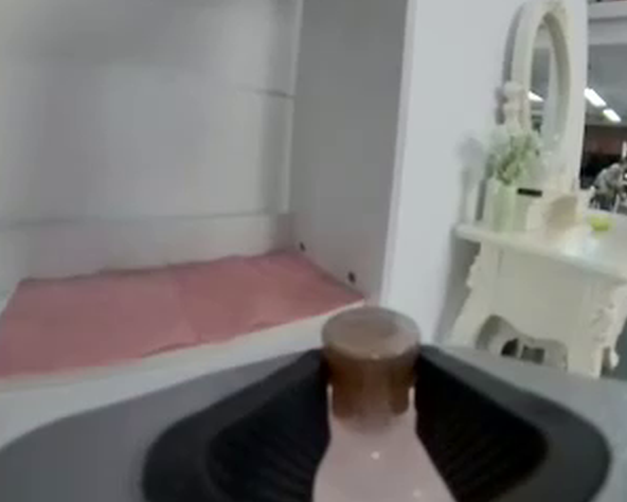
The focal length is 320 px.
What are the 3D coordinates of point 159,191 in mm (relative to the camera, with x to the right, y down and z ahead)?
(-205, -74, 404)

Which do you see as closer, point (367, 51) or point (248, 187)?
point (367, 51)

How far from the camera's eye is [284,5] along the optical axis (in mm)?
396

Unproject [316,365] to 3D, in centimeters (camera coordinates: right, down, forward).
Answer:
(0.1, 3.8, 10.4)

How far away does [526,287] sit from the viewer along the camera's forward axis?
2.245 feet

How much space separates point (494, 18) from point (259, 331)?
0.925 m

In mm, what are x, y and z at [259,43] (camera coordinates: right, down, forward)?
(-85, -296, 401)

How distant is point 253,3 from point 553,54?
49.23 inches

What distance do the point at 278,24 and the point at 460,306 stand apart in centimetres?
87.5

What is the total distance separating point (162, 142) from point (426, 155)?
1.686 ft

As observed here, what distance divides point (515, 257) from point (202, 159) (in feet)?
2.331

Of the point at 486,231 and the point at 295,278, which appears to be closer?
the point at 295,278

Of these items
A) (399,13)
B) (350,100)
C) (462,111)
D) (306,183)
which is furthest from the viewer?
(462,111)

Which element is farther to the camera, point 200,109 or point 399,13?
point 200,109

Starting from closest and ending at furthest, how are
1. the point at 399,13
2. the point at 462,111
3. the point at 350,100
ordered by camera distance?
the point at 399,13
the point at 350,100
the point at 462,111

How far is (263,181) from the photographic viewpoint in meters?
0.479

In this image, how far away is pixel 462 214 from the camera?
2.549 ft

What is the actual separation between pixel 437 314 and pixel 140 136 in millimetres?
798

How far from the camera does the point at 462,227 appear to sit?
0.766 m

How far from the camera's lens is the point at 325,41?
37.2 centimetres

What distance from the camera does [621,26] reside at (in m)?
1.569

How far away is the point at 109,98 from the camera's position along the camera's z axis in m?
0.330

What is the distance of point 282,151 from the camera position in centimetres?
47.9
